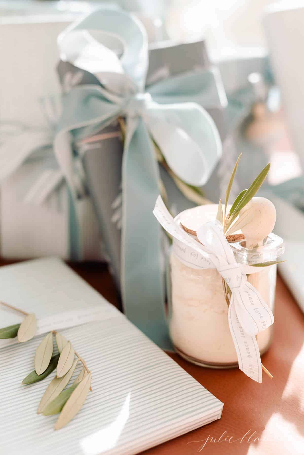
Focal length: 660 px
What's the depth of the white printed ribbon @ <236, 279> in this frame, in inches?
It's roughly 14.8 inches from the lens.
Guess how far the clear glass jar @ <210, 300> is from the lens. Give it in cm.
The depth is 40.2 centimeters.
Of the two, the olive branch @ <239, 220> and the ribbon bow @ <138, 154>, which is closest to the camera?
The olive branch is the nearer one.
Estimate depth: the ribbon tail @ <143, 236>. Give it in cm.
49.7 centimeters.
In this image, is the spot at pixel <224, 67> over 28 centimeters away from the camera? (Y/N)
Y
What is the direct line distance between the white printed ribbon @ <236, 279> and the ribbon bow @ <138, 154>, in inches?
Best guess: 6.3 inches.
